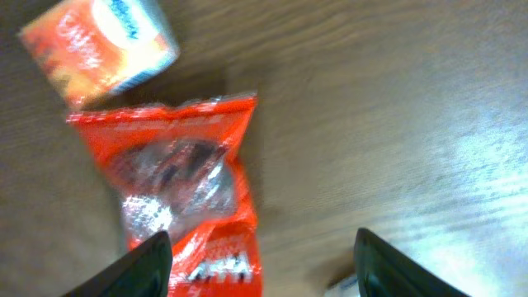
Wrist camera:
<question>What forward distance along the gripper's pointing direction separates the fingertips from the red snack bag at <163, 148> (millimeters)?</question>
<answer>73 millimetres.</answer>
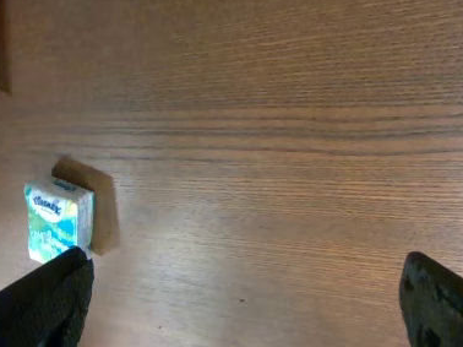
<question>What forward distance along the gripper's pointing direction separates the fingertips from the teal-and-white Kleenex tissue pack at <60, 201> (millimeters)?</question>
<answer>185 millimetres.</answer>
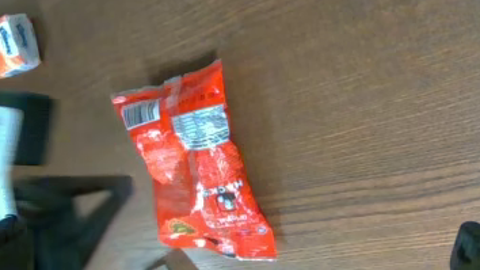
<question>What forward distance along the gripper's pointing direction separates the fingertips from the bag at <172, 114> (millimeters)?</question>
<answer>237 millimetres.</answer>
